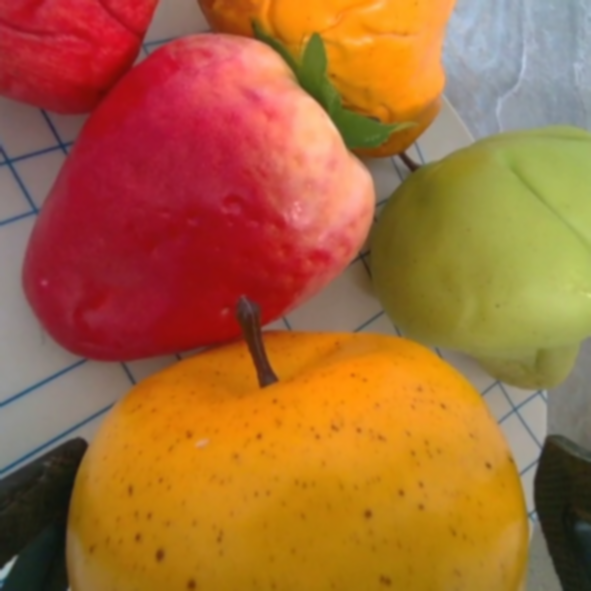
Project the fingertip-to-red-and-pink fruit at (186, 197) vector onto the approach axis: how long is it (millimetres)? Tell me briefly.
Roughly 13 mm.
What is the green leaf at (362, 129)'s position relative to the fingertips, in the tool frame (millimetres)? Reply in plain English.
11 mm right, 57 mm up and 44 mm forward in the hand's frame.
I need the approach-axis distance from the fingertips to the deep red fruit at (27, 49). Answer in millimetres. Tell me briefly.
Still 18 mm.
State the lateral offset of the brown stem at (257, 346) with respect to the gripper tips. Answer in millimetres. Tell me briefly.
Should be 10 mm left.
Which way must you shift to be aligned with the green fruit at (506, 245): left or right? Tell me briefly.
Going by the photo, right.
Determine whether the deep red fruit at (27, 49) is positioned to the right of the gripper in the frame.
Nope.
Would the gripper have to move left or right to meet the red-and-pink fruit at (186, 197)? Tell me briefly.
Looks like left.
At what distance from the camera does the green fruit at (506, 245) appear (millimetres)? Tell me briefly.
Roughly 109 mm from the viewpoint.
